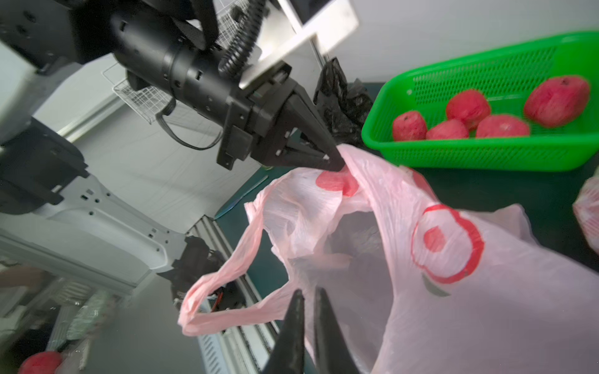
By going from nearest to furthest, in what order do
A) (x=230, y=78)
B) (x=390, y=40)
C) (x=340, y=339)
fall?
(x=340, y=339) < (x=230, y=78) < (x=390, y=40)

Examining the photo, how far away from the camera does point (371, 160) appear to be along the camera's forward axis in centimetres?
19.3

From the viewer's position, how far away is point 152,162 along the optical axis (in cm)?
61.8

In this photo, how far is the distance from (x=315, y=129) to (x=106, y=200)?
13.65 inches

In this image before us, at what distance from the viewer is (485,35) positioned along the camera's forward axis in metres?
0.471

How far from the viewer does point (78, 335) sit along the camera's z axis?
0.601 m

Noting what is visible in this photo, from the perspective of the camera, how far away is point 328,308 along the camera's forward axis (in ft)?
0.271

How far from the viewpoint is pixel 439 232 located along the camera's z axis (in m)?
0.166

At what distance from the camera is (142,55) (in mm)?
160

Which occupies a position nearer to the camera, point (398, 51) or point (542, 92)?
point (542, 92)

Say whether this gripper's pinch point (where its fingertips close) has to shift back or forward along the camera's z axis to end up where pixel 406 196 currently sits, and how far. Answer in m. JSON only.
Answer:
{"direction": "forward", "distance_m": 0.076}

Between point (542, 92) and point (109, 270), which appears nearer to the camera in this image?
point (542, 92)

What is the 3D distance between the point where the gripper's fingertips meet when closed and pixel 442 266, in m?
0.127

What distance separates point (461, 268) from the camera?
156 mm

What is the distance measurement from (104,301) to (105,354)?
153mm

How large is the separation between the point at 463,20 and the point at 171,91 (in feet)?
2.095

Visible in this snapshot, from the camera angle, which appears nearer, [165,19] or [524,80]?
[165,19]

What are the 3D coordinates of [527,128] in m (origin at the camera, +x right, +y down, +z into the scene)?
(0.362, -0.085, 0.331)

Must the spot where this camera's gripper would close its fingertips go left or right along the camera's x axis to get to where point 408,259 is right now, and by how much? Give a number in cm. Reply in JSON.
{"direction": "right", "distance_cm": 8.7}

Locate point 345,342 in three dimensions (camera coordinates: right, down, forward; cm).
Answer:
(1.5, 4.7, 6.8)

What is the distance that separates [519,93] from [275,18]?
567 millimetres

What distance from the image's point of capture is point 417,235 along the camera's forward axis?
0.555 feet

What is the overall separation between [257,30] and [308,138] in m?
0.092

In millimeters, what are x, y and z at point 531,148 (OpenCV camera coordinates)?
(343, -52, 307)

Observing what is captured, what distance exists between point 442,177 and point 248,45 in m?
0.439

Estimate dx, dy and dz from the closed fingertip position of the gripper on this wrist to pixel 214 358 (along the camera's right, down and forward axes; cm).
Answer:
(-16.2, 25.7, 30.4)

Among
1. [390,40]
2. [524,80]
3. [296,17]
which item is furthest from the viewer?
[390,40]
